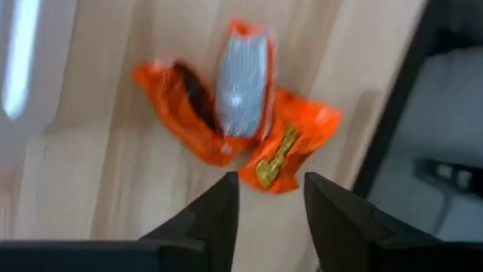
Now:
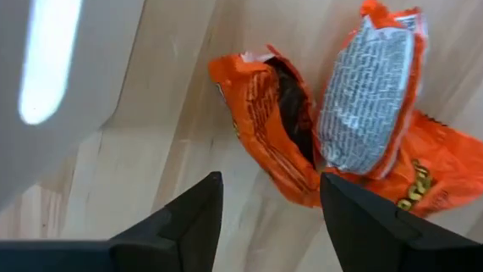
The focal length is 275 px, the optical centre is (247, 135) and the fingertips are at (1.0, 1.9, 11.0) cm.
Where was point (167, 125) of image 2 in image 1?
[103, 121]
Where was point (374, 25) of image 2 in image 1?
[240, 34]
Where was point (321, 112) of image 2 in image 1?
[216, 97]
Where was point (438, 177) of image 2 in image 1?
[301, 131]
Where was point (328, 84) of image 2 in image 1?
[217, 78]
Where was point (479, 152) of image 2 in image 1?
[321, 111]
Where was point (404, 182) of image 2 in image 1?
[278, 138]
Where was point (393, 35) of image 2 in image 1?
[253, 39]
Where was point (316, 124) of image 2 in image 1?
[215, 107]
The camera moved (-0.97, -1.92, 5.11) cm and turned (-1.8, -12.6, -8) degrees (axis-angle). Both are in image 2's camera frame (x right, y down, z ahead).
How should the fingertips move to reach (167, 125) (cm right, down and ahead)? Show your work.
In image 1: (103, 121)
Lens distortion: small
Without the rotation = (103, 121) rotated by (1.8, 12.6, 8) degrees = (176, 99)
Shift in y = 99 − 125 = -26 px
Pixels from centre = 99 − 135 = -36 px
Depth = (focal length × move down − pixels from centre × move ahead) ÷ shift = (275 × (-1.92) − (-36) × 5.11) ÷ (-26) = (-528 − (-183.96)) ÷ (-26) = -344.04 ÷ (-26) = 13.2 cm
Right of the camera = (x − centre x) × depth ÷ focal length = (167 − 247) × 13.2 ÷ 275 = -3.8 cm
Down from the camera = (y − centre y) × depth ÷ focal length = (125 − 135) × 13.2 ÷ 275 = -0.5 cm
Offset = (right, down, depth) − fingertips = (-3.8, -0.5, 13.2) − (1.0, 1.9, 11.0) = (-4.8, -2.4, 2.2) cm
Would closing now pinch that exact spot? no
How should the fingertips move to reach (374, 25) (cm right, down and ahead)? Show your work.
In image 1: (240, 34)
Lens distortion: small
Without the rotation = (240, 34) rotated by (1.8, 12.6, 8) degrees = (317, 26)
Shift in x = 317 − 374 = -57 px
Pixels from centre = 317 − 247 = 70 px
Depth = (focal length × move right − pixels from centre × move ahead) ÷ shift = (275 × (-0.97) − 70 × 5.11) ÷ (-57) = (-266.75 − 357.7) ÷ (-57) = -624.45 ÷ (-57) = 11.0 cm
Right of the camera = (x − centre x) × depth ÷ focal length = (374 − 247) × 11.0 ÷ 275 = 5.1 cm
Down from the camera = (y − centre y) × depth ÷ focal length = (25 − 135) × 11.0 ÷ 275 = -4.4 cm
Offset = (right, down, depth) − fingertips = (5.1, -4.4, 11.0) − (1.0, 1.9, 11.0) = (4.1, -6.3, 0.0) cm
Would closing now pinch that exact spot? no
